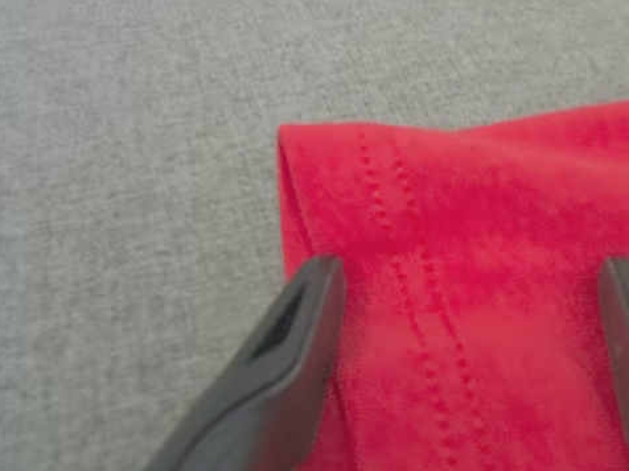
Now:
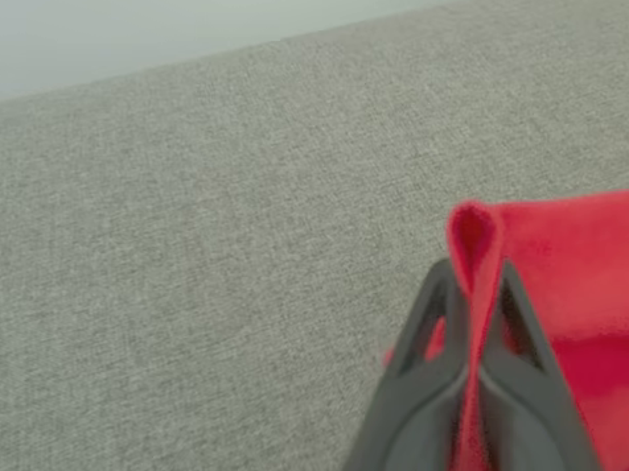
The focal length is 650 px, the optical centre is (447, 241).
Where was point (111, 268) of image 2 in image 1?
out of view
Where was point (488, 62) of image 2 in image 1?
[551, 3]
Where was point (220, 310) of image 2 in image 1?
out of view
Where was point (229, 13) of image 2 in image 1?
out of view
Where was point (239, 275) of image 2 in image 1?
[22, 434]
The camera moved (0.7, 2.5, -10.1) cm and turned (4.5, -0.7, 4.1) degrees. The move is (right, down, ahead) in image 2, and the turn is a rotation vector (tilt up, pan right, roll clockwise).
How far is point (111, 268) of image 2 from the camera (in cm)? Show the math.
Same point in image 1: out of view, so can't triangulate
Depth by eye ≈ 18.2 cm
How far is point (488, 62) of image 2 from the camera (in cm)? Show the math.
Same point in image 1: (551, 3)
Lens distortion: small
With the camera's turn undone = (551, 3) rotated by (-4.5, 0.7, -4.1) degrees = (541, 52)
Shift in x = 541 - 488 = 53 px
Pixels from centre = 541 - 447 = 94 px
Depth = (focal length × move right - pixels from centre × move ahead) / shift = (650 × 0.7 - 94 × (-10.1)) / 53 = (455 - (-949.4)) / 53 = 1404.4 / 53 = 26.5 cm
